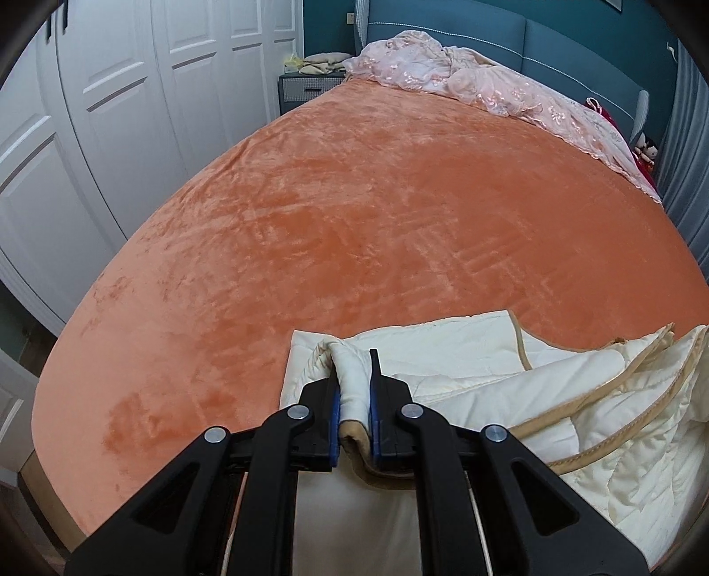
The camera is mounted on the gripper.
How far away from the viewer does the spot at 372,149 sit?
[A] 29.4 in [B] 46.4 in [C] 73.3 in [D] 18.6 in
[D] 18.6 in
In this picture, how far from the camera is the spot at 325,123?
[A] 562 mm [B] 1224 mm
[A] 562 mm
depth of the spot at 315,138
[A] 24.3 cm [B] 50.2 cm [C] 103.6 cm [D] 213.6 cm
[B] 50.2 cm
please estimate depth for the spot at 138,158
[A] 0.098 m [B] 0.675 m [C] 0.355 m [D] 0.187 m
[B] 0.675 m
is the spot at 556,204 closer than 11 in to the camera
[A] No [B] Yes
[A] No
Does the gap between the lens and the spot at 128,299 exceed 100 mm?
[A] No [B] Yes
[B] Yes
